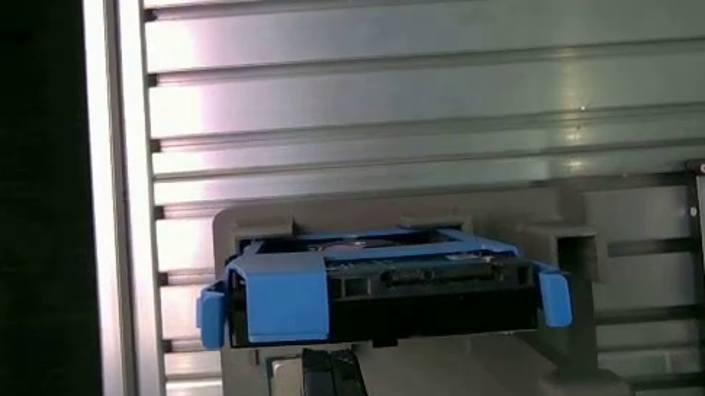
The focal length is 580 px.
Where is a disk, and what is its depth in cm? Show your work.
Location: (390, 279)
Edges: (199, 298), (565, 277)
Apparent size = √((565 − 199)² + (298 − 277)²) = 367 px
Real size ≈ 11.4 cm
Distance = focal length × real size ÷ apparent size = 580 × 11.4 ÷ 367 = 18.0 cm
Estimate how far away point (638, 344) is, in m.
0.336
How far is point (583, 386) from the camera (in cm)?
19.5
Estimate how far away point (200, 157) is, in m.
0.345
